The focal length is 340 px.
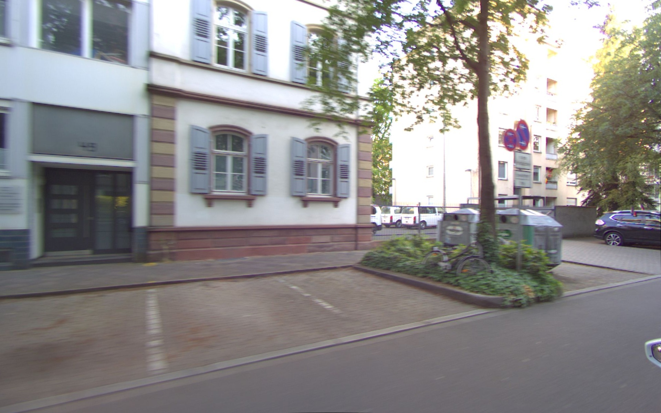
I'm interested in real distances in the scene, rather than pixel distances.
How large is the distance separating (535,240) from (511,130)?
365 centimetres

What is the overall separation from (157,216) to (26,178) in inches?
112

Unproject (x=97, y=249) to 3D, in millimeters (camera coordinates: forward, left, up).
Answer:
(9273, 6434, -1072)

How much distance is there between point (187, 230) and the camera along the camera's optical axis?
30.8 feet

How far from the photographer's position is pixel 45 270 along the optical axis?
756 centimetres

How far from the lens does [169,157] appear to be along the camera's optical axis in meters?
9.10

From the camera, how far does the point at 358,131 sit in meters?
9.87

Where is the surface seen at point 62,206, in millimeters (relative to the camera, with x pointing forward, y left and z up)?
(8927, 7119, 57)

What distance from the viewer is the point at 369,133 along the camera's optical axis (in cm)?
1244

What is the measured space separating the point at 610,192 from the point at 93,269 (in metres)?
34.1

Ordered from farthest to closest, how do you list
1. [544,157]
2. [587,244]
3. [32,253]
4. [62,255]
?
[544,157] → [587,244] → [62,255] → [32,253]

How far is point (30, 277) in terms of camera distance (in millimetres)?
6809

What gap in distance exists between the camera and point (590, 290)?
6.85m

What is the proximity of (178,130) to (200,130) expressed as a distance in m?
0.58

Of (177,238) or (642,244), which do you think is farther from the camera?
(642,244)

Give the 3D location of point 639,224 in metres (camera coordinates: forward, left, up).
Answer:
(15.43, -13.94, -0.68)

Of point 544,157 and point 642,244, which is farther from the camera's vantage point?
point 544,157

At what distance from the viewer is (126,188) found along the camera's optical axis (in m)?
8.94

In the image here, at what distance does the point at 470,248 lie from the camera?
25.0ft

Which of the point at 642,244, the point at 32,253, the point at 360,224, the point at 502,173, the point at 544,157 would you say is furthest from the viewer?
the point at 544,157

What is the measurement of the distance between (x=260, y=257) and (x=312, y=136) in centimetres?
425

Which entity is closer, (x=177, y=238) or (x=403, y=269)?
(x=403, y=269)

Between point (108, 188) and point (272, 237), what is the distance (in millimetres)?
4712
